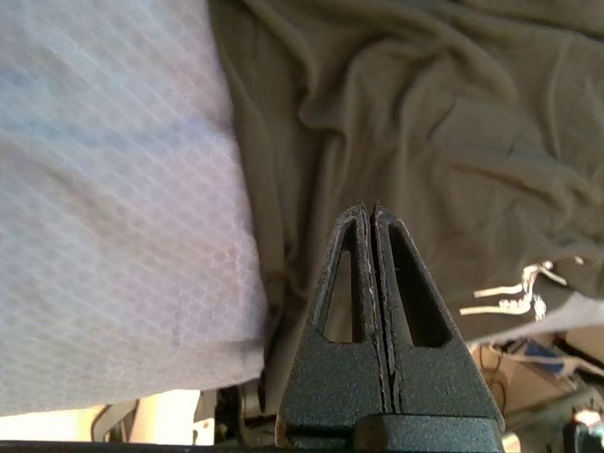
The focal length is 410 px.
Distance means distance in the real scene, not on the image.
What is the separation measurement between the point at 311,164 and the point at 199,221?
0.062m

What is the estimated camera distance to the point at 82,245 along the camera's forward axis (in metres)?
0.182

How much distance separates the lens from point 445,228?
0.845 ft

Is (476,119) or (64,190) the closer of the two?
(64,190)

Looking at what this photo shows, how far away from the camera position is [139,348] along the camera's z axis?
21.6cm

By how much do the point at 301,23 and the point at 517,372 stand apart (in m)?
1.588

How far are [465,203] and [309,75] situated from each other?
0.436ft

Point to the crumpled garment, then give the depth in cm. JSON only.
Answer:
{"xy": [432, 126], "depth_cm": 23.7}

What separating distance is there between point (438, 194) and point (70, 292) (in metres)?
0.202

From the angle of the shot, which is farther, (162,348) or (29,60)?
(162,348)

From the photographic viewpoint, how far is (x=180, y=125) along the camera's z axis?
0.183 metres

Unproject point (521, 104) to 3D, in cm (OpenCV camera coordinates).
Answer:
(14.9, -8.4, 26.8)

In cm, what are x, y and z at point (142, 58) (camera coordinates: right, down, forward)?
(-6.5, -6.9, 17.2)

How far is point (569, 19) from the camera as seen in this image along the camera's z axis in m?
0.259

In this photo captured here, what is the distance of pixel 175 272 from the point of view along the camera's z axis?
203mm

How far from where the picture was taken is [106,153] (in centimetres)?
17.4

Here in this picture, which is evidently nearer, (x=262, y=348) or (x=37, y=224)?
(x=37, y=224)

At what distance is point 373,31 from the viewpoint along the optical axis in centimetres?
20.7
